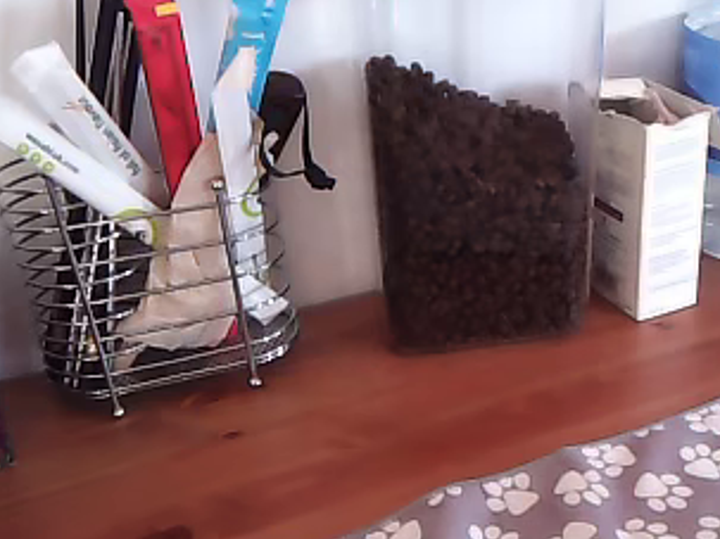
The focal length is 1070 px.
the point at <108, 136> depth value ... 62.8 centimetres
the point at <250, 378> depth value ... 72.0 centimetres
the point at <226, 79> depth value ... 61.8 centimetres
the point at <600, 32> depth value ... 69.2 centimetres
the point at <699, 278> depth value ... 80.2 centimetres
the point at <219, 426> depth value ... 67.6 centimetres
